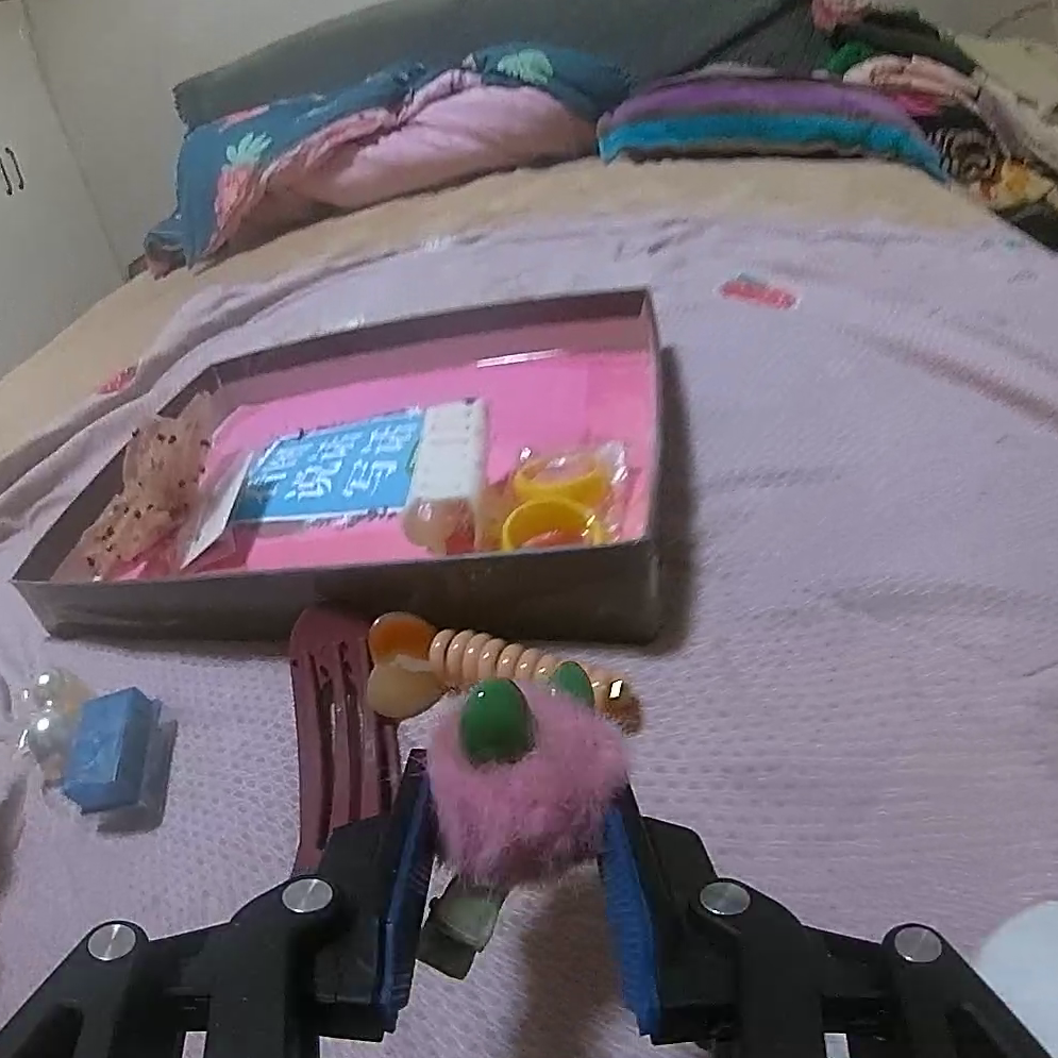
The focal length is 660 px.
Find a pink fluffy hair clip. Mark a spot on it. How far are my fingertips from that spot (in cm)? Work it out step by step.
Where the fingertips would meet: at (520, 791), depth ≈ 12.9 cm
Pink fluffy hair clip: at (529, 769), depth ≈ 9.8 cm
Forward = object depth − fingertip depth = 9.8 − 12.9 = -3.1 cm
Right of the fingertips ≈ 0.1 cm
Down from the fingertips ≈ -1.2 cm
Distance = √(forward² + right² + down²) = √((-3.1)² + 0.1² + (-1.2)²) = 3.3 cm
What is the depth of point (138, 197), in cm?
198.9
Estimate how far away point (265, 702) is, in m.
0.215
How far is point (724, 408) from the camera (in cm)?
28.4
